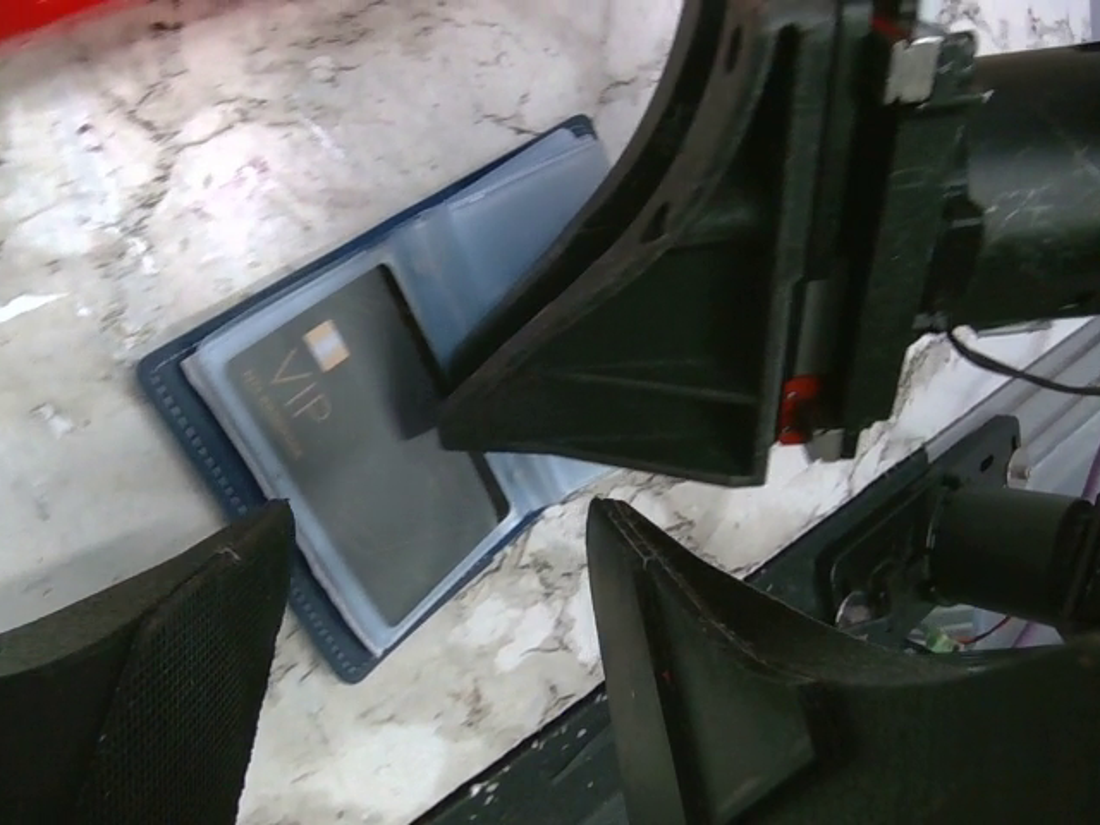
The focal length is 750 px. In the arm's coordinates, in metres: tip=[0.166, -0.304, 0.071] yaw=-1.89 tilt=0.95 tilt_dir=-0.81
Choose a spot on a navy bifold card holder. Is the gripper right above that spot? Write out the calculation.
Navy bifold card holder: pixel (294, 391)
Going straight down, the gripper lands at: (332, 481)
Error right in the picture ≈ -0.011 m
Error up in the picture ≈ 0.023 m
Picture right, in the arm's axes = (cos(yaw), sin(yaw)) = (cos(-1.89), sin(-1.89)) = (-0.314, -0.949)
Picture up, in the arm's axes = (-sin(yaw), cos(yaw)) = (0.949, -0.314)
Move = error right × picture right + error up × picture up = -0.011 × (-0.314, -0.949) + 0.023 × (0.949, -0.314) = (0.025, 0.003) m
Target = tip + move = (0.166, -0.304) + (0.025, 0.003) = (0.191, -0.301) m
Length of the move = √(0.025² + 0.003²) = 0.025 m
Lined up (within 0.02 m)? 0.025 ≥ 0.02, so no
